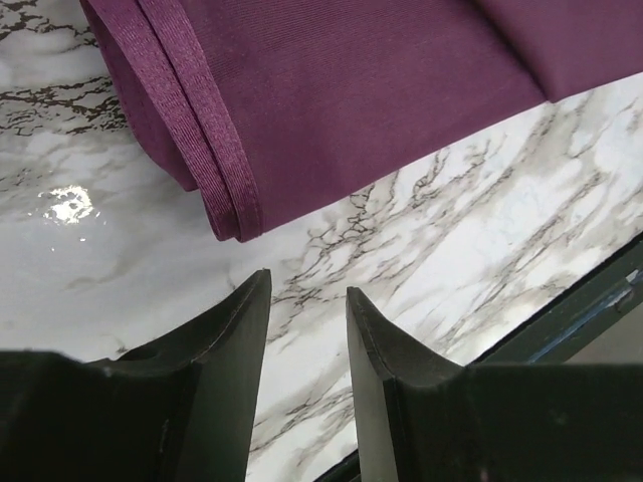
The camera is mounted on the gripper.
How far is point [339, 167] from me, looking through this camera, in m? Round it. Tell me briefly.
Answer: Point [339, 167] lies at roughly 0.14 metres from the camera.
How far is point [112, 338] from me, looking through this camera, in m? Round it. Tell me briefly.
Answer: Point [112, 338] lies at roughly 0.16 metres from the camera.
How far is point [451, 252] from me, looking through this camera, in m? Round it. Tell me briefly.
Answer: Point [451, 252] lies at roughly 0.24 metres from the camera.
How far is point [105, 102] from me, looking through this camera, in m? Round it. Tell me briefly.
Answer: Point [105, 102] lies at roughly 0.12 metres from the camera.
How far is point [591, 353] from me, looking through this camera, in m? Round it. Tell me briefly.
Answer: Point [591, 353] lies at roughly 0.46 metres from the camera.
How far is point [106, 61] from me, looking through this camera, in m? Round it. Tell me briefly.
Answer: Point [106, 61] lies at roughly 0.10 metres from the camera.
